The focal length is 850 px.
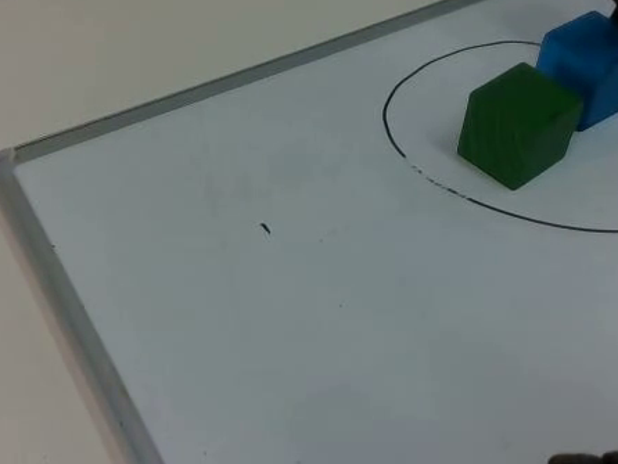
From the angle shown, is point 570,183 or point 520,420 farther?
point 570,183

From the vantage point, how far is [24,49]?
2.158 ft

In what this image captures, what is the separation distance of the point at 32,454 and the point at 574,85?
0.408 m

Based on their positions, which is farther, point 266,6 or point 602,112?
point 266,6

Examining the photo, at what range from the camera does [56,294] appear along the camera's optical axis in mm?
488

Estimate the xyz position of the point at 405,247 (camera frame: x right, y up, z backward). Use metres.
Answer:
(0.058, -0.009, -0.519)

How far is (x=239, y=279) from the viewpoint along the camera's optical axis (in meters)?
0.499

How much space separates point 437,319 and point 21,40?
1.316ft

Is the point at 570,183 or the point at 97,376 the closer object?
the point at 97,376

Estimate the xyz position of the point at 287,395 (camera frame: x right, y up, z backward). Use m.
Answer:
(-0.011, -0.086, -0.443)

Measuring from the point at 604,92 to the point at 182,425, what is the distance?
0.353 m

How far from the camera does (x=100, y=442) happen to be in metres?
0.421

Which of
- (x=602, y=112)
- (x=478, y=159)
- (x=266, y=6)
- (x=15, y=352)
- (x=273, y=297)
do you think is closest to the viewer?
(x=15, y=352)

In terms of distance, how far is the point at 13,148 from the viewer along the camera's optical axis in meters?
0.575

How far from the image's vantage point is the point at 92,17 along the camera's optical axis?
0.690 metres

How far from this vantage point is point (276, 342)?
466mm

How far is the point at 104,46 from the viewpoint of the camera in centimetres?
66.2

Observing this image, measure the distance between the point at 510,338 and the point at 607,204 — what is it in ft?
0.429

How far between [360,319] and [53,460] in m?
0.181

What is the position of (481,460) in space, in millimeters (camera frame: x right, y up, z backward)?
(85, -113, -420)

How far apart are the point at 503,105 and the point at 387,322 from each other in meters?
0.156

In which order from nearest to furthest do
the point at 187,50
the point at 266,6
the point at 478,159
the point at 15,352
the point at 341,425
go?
the point at 341,425 < the point at 15,352 < the point at 478,159 < the point at 187,50 < the point at 266,6

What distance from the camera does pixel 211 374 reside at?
45.1 cm
